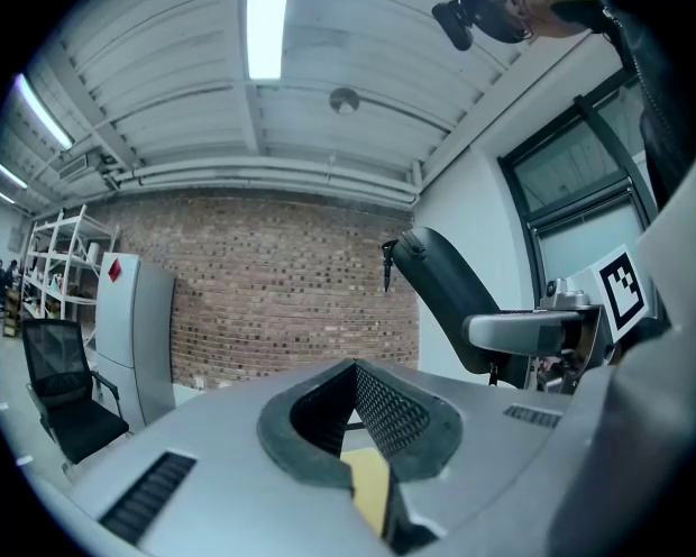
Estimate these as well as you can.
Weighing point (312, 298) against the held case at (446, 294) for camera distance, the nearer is the held case at (446, 294).
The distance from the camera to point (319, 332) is 1.57 m.
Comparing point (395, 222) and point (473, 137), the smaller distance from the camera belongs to point (473, 137).
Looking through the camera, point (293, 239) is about 1.65 m away.
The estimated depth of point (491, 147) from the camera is 0.96 m.
